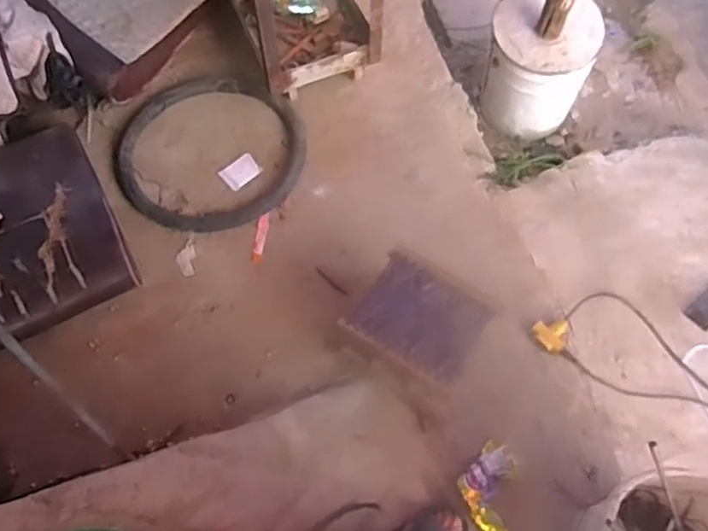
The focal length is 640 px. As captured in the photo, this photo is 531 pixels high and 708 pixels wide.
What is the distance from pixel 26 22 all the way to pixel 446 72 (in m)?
1.18

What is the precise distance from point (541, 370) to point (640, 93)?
1.14m

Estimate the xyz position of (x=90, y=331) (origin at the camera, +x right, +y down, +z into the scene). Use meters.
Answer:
(-0.647, 0.163, 1.579)

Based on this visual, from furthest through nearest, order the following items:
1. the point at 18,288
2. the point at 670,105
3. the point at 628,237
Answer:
the point at 670,105
the point at 628,237
the point at 18,288

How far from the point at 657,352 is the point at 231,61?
1.43 metres

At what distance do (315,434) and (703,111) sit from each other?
63.53 inches

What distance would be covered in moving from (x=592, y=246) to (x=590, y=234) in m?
0.04

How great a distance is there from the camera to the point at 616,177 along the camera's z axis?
5.973ft

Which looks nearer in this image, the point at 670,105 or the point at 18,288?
the point at 18,288

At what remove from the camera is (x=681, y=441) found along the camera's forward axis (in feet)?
5.20

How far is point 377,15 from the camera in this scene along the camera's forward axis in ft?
5.34

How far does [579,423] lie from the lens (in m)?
1.46

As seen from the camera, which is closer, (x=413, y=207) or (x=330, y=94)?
(x=413, y=207)

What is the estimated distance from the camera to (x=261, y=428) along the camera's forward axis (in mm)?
1404

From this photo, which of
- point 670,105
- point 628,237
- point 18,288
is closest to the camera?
point 18,288

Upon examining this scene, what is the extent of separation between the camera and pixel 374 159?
172.9 cm

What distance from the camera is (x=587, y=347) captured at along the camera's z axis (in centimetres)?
159.1

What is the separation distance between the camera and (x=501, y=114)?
188.9 cm

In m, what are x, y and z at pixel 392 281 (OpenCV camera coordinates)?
(0.078, 0.032, 1.291)

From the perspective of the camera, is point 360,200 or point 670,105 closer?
point 360,200

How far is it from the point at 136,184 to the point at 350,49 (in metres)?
0.70

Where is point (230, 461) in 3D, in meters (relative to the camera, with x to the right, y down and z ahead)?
(-0.266, 0.421, 1.373)

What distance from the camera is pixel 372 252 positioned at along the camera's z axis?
1665 mm
